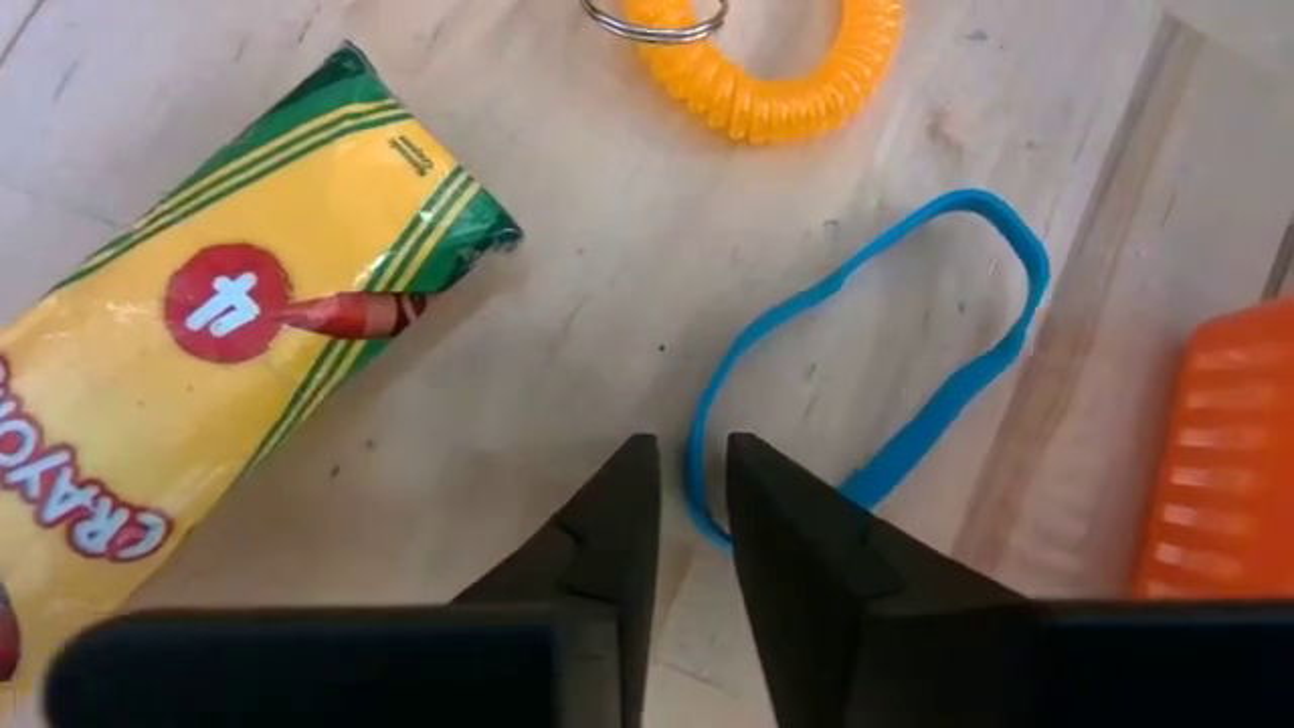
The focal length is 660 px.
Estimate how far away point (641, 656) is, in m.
0.08
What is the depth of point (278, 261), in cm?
8.2
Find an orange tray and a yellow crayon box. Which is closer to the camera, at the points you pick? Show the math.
Orange tray: at (1226, 466), depth ≈ 11.0 cm
Yellow crayon box: at (223, 385), depth ≈ 8.1 cm
Depths: 8.1 < 11.0
Answer: yellow crayon box
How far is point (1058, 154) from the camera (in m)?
0.13
